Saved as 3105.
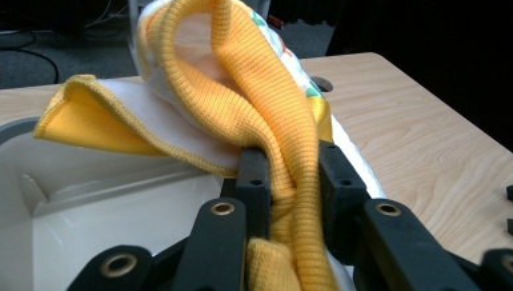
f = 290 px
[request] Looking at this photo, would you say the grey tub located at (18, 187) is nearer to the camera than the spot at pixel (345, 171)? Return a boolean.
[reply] False
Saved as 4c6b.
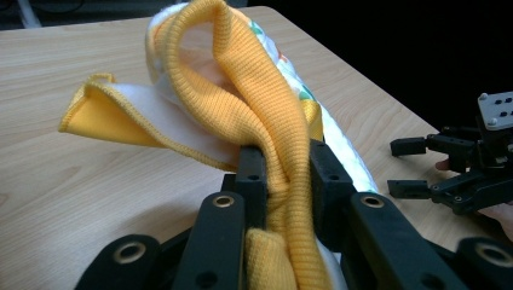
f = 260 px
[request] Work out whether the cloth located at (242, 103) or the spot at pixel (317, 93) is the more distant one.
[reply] spot at pixel (317, 93)
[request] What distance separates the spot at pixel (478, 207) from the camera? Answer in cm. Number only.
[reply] 25.2
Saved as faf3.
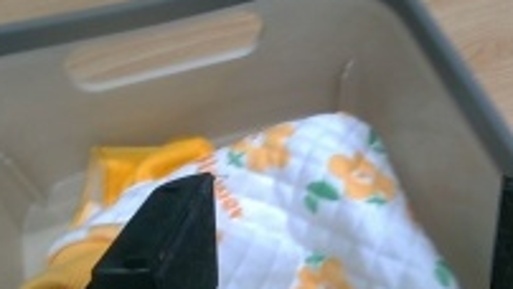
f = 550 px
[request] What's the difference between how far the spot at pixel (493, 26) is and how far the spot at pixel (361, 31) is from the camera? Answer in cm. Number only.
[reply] 8.6
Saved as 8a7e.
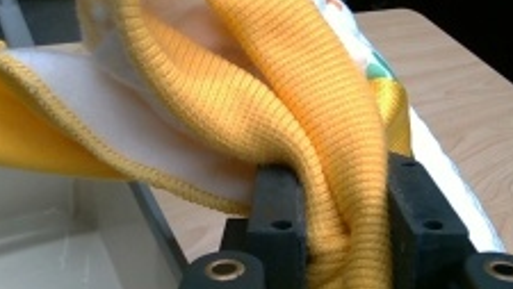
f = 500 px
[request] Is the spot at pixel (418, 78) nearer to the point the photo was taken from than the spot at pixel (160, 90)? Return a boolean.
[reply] False
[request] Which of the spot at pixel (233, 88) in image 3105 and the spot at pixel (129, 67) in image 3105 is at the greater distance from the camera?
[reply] spot at pixel (129, 67) in image 3105
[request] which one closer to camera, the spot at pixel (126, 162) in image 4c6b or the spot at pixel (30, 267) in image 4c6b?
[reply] spot at pixel (30, 267) in image 4c6b
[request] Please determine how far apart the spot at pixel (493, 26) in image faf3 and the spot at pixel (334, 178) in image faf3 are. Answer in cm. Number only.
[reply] 18.3
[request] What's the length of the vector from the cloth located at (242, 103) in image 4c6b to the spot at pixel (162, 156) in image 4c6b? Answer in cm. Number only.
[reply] 18.9
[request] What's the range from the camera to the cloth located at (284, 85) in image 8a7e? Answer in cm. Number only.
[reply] 9.8
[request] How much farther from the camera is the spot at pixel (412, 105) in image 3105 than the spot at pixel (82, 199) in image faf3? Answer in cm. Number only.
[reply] 29.1
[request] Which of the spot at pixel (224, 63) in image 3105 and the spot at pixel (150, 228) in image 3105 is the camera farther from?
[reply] spot at pixel (150, 228) in image 3105
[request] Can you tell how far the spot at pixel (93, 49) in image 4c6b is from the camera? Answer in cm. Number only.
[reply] 33.7
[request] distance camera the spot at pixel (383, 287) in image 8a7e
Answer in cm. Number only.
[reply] 8.2
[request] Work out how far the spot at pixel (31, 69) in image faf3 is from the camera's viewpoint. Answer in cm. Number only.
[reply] 22.8
